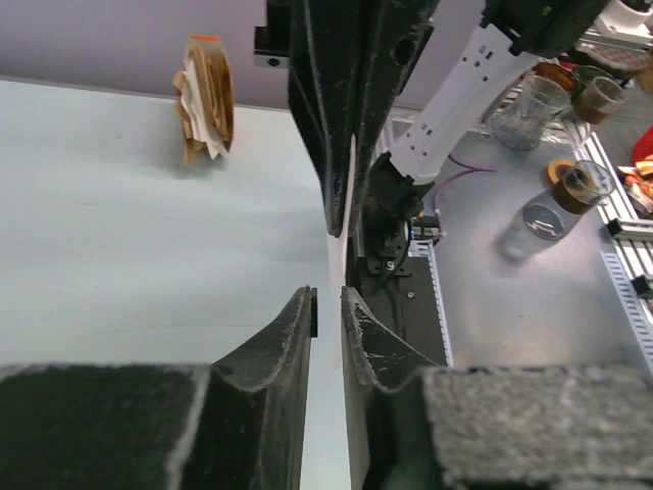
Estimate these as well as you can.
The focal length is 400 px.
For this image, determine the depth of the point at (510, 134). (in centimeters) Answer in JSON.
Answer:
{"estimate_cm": 81.4}
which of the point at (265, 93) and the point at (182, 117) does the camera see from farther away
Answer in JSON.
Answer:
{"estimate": "point at (265, 93)"}
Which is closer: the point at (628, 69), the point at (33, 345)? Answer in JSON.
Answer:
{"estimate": "point at (33, 345)"}
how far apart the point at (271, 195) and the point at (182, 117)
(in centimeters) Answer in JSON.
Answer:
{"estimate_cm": 18.0}
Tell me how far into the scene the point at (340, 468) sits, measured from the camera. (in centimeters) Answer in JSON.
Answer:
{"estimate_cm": 47.9}
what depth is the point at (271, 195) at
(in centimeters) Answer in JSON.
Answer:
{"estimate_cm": 66.7}
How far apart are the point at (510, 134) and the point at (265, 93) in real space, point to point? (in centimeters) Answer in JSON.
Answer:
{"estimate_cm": 50.7}
